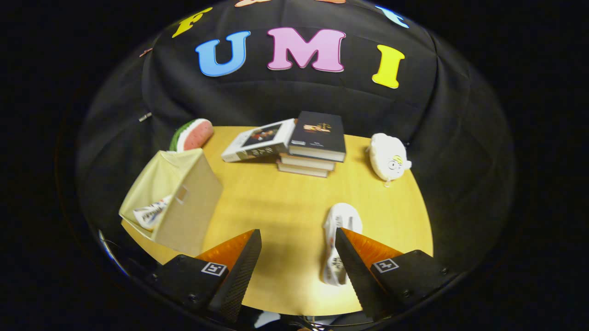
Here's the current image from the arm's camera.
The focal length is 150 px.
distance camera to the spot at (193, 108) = 67.7 cm.
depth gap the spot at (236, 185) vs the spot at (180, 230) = 22.5 cm.
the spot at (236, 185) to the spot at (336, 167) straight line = 33.4 cm.
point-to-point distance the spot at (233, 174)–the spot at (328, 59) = 68.7 cm.
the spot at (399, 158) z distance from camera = 40.6 cm.
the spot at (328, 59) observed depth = 48.7 cm.
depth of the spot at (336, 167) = 50.1 cm.
